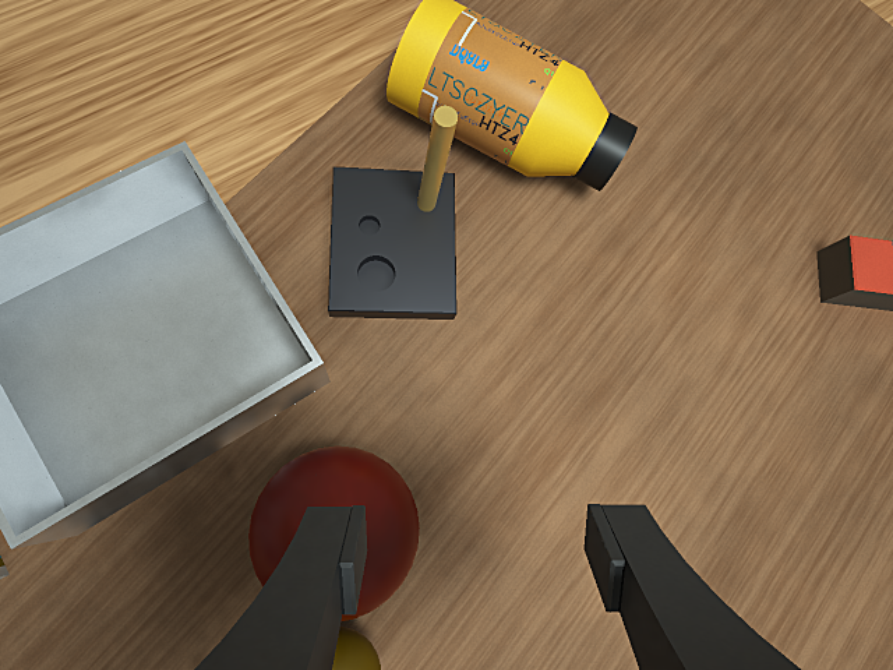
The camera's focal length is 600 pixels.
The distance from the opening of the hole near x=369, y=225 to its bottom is 0.4 centimeters.
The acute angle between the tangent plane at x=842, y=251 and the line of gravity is 0°.
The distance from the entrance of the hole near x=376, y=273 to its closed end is 0.6 centimeters.
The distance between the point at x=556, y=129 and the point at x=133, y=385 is 19.2 centimeters.
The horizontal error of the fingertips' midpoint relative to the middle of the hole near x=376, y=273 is 9.0 centimeters.
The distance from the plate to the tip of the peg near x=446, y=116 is 6.4 centimeters.
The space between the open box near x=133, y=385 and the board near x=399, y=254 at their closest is 1.4 centimeters.
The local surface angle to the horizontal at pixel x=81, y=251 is 90°.
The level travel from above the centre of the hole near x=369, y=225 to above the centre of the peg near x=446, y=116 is 2.6 centimeters.
